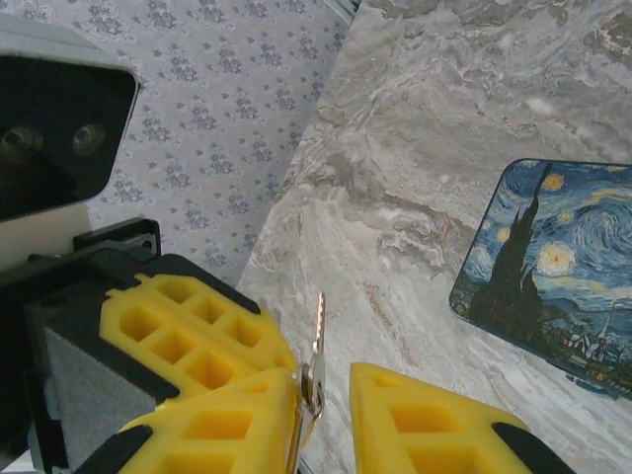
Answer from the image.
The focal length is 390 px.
d_depth(pixel (115, 29), pixel (590, 254)): 36.1 cm
pixel (194, 75) camera distance: 66.7 cm
pixel (115, 29) ↔ pixel (194, 75) distance: 13.1 cm
pixel (482, 314) depth: 26.9 cm
